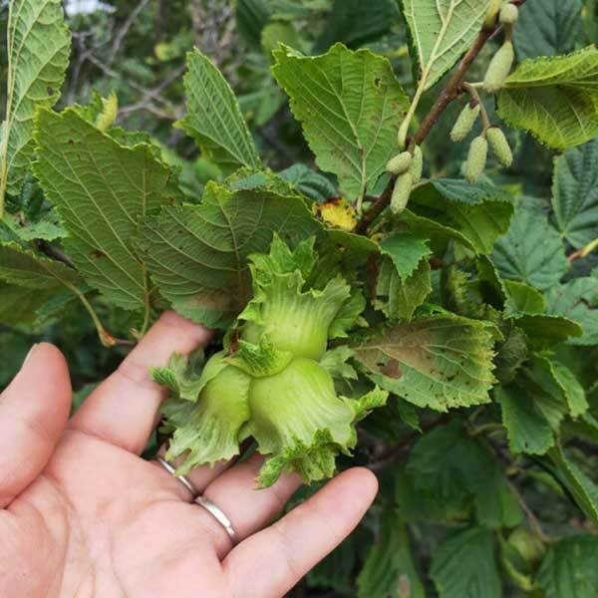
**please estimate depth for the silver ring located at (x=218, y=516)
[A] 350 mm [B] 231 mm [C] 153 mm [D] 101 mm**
[A] 350 mm

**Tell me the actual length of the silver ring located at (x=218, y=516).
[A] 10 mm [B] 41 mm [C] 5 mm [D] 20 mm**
[D] 20 mm

